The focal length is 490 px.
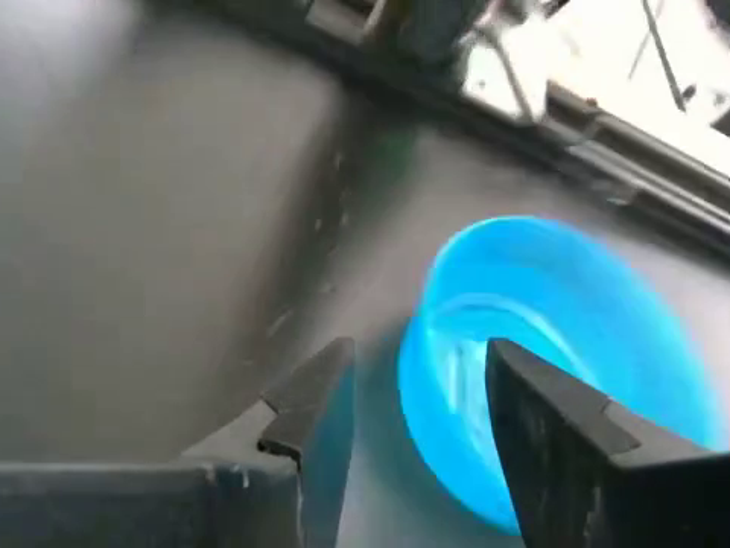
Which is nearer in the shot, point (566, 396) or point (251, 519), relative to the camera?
point (251, 519)

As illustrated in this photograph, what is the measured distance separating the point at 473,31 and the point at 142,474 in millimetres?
320

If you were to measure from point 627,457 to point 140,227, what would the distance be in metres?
0.193

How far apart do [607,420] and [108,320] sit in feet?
0.556

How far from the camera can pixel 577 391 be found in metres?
0.076

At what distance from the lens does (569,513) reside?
0.067 meters

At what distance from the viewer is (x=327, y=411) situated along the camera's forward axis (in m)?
0.073

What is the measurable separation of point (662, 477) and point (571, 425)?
0.017m

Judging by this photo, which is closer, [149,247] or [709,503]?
[709,503]

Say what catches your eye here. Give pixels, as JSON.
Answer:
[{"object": "small teal bowl", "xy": [561, 350]}]

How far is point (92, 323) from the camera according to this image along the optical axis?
0.176m

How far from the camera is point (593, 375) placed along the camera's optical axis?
0.232m

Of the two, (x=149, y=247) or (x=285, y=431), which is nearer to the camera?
(x=285, y=431)

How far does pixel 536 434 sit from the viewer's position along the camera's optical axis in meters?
0.077

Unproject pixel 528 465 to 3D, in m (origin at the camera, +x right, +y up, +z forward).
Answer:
(0.027, -0.031, 0.080)

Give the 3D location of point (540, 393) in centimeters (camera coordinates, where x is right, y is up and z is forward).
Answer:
(2.7, -1.8, 7.5)

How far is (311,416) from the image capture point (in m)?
0.069

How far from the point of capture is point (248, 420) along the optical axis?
68 mm
